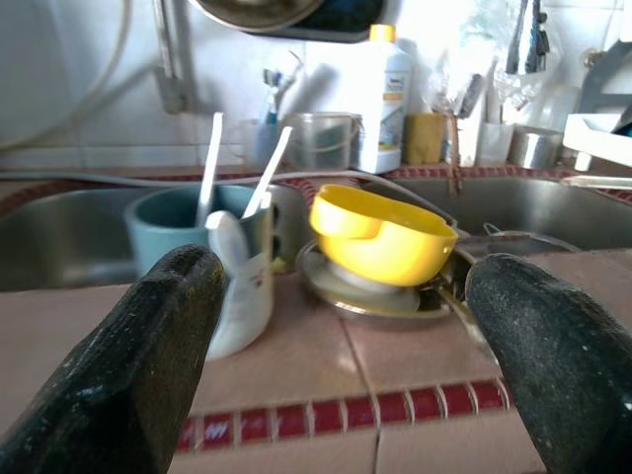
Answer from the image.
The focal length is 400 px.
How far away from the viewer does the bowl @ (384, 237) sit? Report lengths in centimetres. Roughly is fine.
Approx. 25 cm.
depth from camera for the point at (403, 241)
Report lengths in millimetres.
Approx. 250 mm.
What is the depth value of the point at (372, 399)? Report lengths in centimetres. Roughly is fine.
Approx. 22 cm.
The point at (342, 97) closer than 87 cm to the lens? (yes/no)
Yes.
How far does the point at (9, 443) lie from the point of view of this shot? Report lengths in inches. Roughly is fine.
Approx. 2 in.
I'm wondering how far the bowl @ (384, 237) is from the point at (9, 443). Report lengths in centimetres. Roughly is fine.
Approx. 22 cm.
